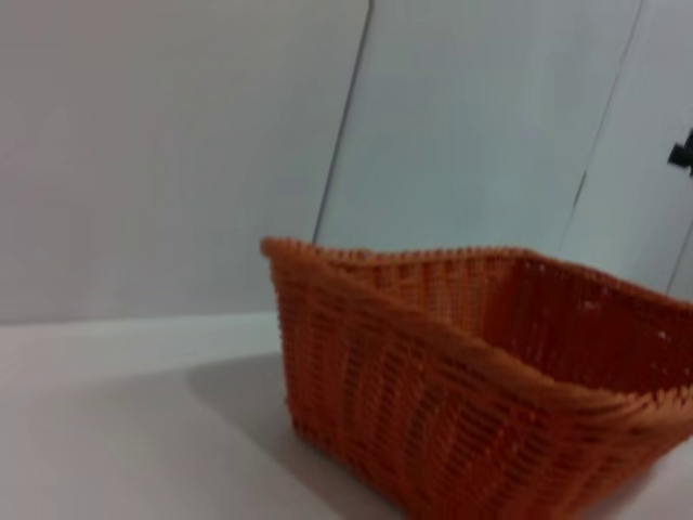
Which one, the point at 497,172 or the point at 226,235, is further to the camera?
the point at 497,172

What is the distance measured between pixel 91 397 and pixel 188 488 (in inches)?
3.93

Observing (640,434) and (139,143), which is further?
(139,143)

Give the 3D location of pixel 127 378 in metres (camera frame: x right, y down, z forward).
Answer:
(-0.134, 0.073, 0.420)

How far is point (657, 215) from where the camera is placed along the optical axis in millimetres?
990

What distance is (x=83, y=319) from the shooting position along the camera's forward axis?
477mm

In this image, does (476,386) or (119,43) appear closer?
(476,386)

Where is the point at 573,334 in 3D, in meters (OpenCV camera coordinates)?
(0.188, 0.057, 0.534)

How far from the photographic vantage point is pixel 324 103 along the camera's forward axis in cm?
54.3

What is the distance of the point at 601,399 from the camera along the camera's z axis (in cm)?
25.5

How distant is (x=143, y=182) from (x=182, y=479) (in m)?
0.22

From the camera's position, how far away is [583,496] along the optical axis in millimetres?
296

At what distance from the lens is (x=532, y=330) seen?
551mm

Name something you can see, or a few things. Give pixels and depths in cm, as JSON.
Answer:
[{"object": "basket", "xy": [476, 379], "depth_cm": 28.2}, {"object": "pale wall", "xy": [164, 152], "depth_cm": 47.3}, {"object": "table", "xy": [120, 434], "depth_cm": 35.9}]

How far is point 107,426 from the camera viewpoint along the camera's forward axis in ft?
1.19

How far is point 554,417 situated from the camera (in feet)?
0.86

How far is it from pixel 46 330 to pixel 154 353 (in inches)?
2.88

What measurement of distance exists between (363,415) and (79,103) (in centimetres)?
26.8
